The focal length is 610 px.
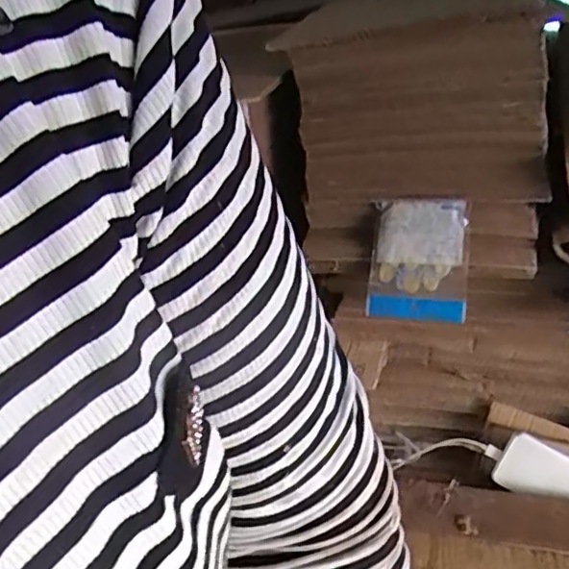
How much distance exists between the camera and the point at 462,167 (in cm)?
81.4

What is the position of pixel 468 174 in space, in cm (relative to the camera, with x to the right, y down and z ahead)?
(24.7, -14.8, 81.4)

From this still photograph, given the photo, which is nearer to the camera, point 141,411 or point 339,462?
point 141,411

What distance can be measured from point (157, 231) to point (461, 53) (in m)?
0.683

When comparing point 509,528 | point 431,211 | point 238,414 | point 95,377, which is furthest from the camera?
point 431,211

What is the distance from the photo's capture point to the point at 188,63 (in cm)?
19.2

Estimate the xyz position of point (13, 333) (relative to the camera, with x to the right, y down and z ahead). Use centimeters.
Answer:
(-6.7, 1.2, 14.9)

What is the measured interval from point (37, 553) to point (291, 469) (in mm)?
120

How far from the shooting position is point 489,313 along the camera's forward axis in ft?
2.868

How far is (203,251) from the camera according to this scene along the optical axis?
19.7 centimetres

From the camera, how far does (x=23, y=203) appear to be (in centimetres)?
15.2

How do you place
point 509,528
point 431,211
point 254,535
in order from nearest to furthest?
1. point 254,535
2. point 509,528
3. point 431,211

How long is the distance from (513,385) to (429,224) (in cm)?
26.1

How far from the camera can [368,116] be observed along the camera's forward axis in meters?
0.862

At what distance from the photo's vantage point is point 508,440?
0.832 m

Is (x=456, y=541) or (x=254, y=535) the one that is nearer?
(x=254, y=535)

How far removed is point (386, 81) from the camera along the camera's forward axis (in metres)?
0.827

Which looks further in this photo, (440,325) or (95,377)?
(440,325)

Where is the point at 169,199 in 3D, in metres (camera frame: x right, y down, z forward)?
(-0.035, -0.026, 0.183)

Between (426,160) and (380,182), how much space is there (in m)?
0.073

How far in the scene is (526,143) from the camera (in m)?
0.775

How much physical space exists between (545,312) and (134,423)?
79.2 centimetres

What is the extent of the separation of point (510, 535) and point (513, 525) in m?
0.016
